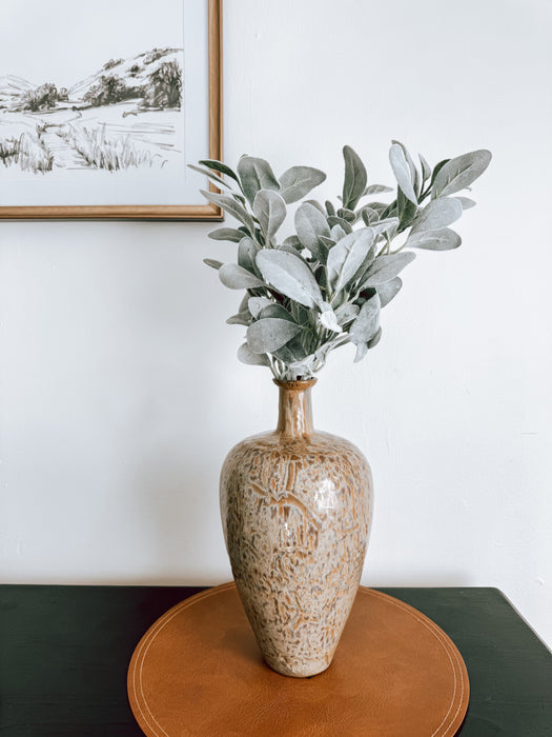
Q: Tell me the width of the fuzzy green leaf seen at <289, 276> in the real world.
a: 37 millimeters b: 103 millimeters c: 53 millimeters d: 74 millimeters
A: a: 37 millimeters
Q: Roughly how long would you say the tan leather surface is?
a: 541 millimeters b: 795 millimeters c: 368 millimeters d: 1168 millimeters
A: c: 368 millimeters
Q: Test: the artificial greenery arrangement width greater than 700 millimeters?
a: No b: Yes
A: a: No
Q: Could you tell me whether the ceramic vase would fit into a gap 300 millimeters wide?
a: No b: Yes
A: b: Yes
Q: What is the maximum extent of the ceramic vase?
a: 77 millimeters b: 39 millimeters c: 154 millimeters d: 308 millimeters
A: d: 308 millimeters
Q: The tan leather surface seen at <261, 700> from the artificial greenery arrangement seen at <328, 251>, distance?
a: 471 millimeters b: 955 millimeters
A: a: 471 millimeters
